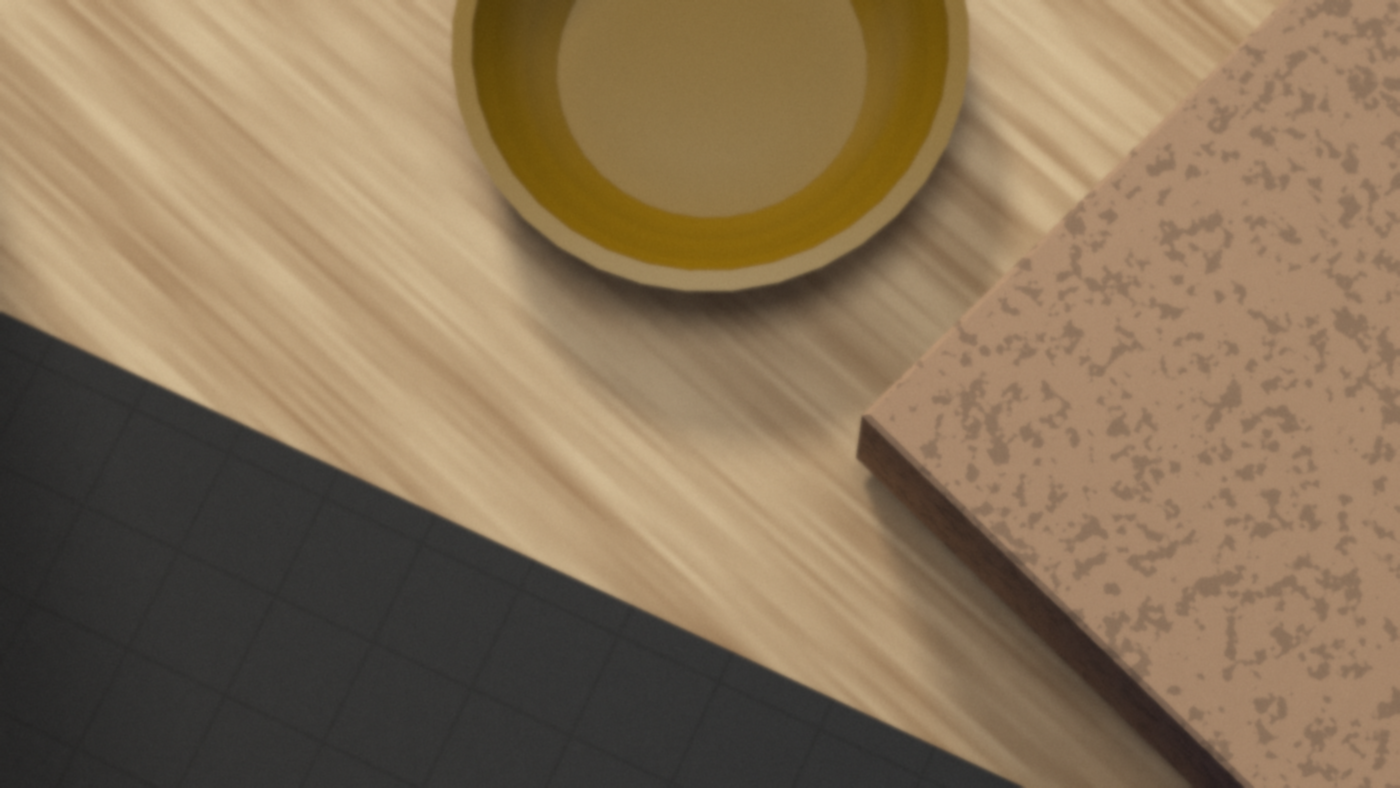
The actual distance between point 1268,663 and point 650,459 is close to 9.7 cm.
From the viewpoint of this photo, point 751,676 is 39.4 cm away.
Relative to the camera, point 1265,759 sits at a depth of 35.8 cm.
Taking depth into account, point 1061,63 and point 1265,759 are 11.6 cm apart.
Relative to the camera, point 650,459 sits at a depth of 40.3 cm.
From the viewpoint of this photo, point 1268,663 is 36.1 cm away.
